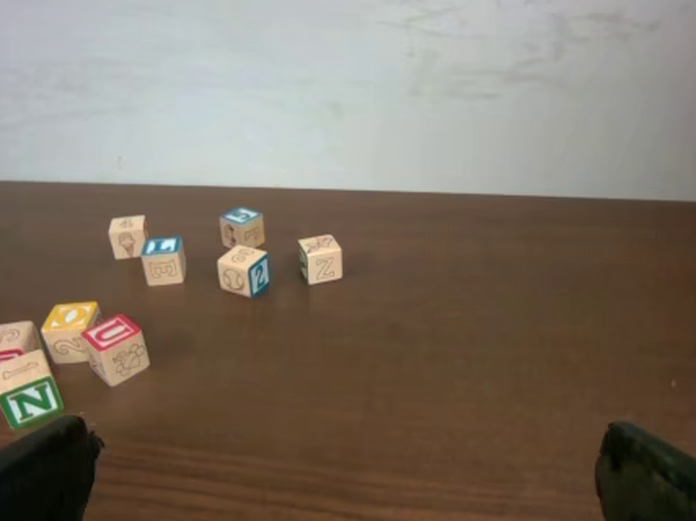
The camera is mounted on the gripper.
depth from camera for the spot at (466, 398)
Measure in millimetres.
About 337 mm.
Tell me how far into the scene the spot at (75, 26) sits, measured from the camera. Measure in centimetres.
About 56.2 cm.
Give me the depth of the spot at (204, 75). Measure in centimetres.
About 57.8 cm.
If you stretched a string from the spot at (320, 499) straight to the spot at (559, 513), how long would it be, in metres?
About 0.121 m.
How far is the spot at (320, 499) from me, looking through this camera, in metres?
About 0.275 m.
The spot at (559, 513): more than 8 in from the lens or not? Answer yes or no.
Yes.
